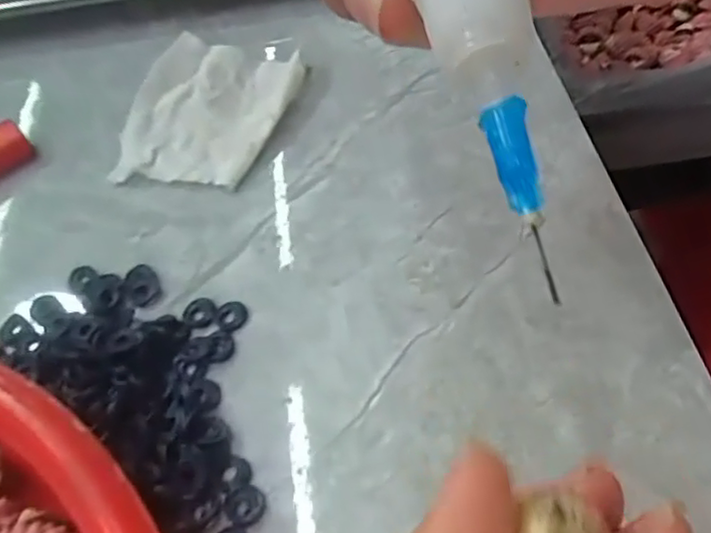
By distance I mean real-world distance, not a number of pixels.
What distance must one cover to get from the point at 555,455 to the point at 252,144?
0.437 ft

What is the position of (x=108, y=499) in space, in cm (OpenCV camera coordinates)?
(-4.9, 4.6, 12.8)

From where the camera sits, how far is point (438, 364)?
0.166 meters

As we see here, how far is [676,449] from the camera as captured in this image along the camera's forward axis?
0.480ft

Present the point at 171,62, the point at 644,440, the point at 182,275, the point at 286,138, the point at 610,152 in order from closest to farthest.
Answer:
the point at 644,440
the point at 182,275
the point at 286,138
the point at 171,62
the point at 610,152

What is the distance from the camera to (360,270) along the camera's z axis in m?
0.186

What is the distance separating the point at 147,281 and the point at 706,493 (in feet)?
0.500

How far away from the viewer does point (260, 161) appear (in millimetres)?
214

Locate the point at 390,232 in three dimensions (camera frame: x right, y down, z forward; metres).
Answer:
(0.010, -0.010, 0.192)

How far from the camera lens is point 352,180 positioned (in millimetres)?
207

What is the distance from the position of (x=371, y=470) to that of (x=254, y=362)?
0.044 metres

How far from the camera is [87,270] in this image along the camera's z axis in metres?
0.198

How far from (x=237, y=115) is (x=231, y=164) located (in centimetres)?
2.5

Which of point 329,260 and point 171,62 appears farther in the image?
point 171,62

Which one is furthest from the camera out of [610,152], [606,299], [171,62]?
[610,152]

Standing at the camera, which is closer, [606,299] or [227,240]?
[606,299]

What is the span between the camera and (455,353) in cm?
16.7

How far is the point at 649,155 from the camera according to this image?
429 millimetres

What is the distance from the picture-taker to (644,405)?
0.504 ft

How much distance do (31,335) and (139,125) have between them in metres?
0.086

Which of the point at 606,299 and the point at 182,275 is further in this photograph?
the point at 182,275

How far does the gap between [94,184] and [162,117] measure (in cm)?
3.5

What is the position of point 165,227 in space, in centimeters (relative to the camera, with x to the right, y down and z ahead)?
(-6.0, -1.2, 20.6)
